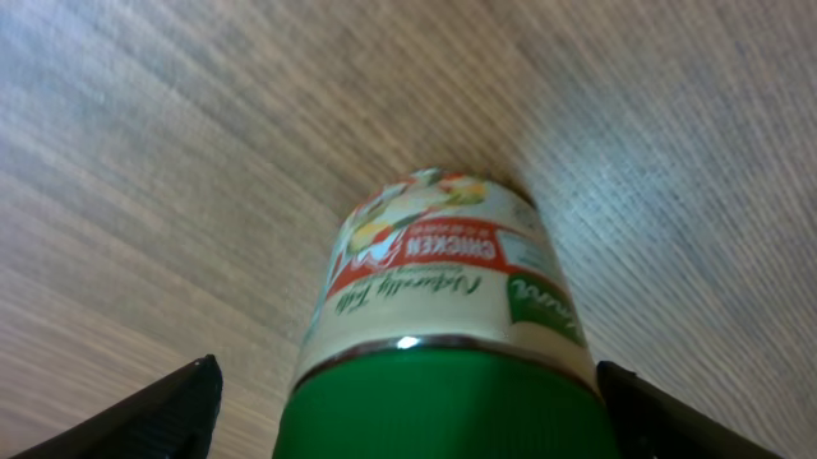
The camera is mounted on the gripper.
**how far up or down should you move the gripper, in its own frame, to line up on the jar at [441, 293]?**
Up 0.028 m

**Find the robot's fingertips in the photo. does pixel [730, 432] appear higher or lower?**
Lower

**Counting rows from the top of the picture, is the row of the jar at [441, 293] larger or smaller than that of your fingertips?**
Smaller

